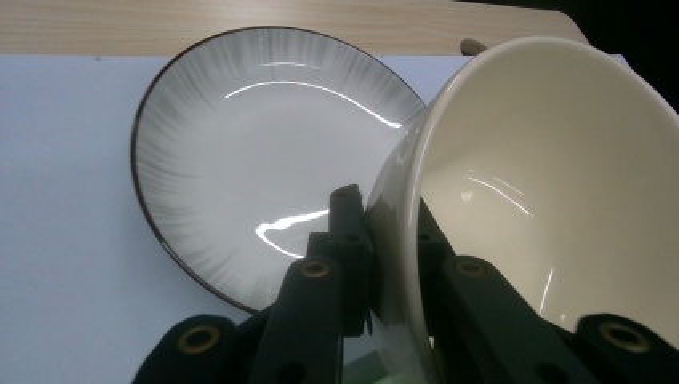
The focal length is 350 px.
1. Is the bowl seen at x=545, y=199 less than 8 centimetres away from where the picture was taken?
No.
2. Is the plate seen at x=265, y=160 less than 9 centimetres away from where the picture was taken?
No.
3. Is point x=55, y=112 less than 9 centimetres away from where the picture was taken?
No.
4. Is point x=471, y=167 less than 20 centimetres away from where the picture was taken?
Yes.
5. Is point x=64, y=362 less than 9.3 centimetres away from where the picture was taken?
No.
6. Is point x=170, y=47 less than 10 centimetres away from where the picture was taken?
No.
